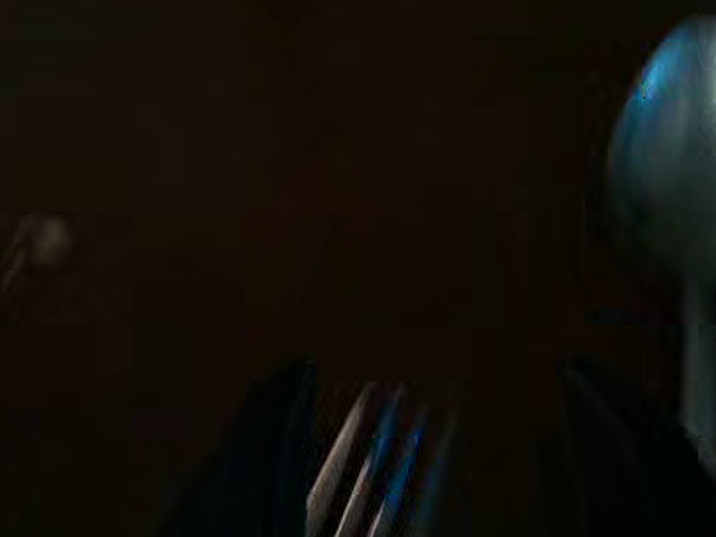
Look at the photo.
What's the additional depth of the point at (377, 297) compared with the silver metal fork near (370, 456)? roughly 1.0 inches
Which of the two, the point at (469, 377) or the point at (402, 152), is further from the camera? the point at (402, 152)
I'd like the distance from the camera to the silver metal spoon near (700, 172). roughly 5.1 inches
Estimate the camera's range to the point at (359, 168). roughly 6.6 inches
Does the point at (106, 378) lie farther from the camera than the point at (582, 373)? yes
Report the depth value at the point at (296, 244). roughly 6.1 inches
